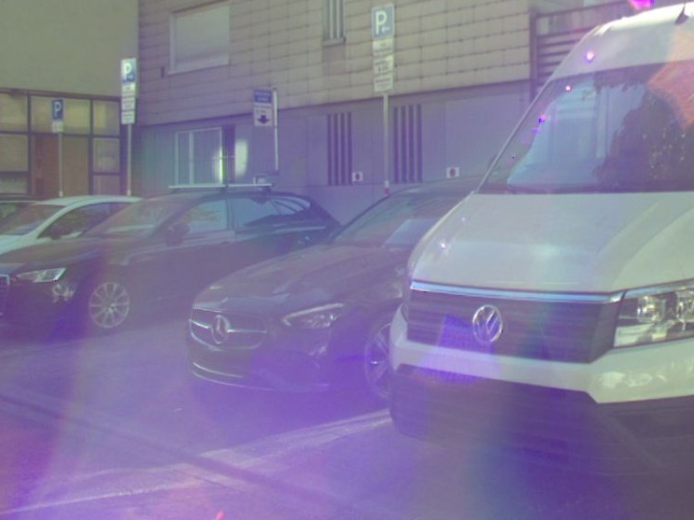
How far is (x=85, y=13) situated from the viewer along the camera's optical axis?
73.6 ft

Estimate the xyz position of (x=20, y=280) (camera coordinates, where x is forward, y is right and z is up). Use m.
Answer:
(10.07, -3.25, -0.17)

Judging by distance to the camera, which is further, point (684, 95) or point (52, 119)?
point (52, 119)

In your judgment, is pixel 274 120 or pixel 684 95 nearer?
pixel 684 95

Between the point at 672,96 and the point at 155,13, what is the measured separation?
18.7 metres

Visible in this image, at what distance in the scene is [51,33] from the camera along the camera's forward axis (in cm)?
2199

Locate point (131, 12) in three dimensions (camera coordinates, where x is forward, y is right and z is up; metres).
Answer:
(23.20, -5.17, 5.88)

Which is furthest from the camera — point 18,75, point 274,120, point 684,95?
point 18,75

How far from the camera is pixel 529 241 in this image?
416 cm

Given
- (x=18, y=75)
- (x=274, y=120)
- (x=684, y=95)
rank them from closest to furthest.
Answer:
(x=684, y=95), (x=274, y=120), (x=18, y=75)

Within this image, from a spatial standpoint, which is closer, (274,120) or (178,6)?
(274,120)

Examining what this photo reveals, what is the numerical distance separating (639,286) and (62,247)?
813 centimetres

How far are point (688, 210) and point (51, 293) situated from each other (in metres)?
7.51

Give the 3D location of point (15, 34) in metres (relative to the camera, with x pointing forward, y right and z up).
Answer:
(21.48, -7.22, 4.91)

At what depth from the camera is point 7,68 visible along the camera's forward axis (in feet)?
70.3

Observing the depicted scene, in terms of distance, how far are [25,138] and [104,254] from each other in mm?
12880

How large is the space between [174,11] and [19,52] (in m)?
3.44

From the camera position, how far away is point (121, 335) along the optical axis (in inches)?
406

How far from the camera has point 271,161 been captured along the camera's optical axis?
776 inches

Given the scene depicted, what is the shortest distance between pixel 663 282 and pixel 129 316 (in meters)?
7.68

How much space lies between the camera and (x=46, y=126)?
2238 centimetres

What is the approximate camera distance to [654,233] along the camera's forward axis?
12.5 feet

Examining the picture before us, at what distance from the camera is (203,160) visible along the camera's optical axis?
21620mm
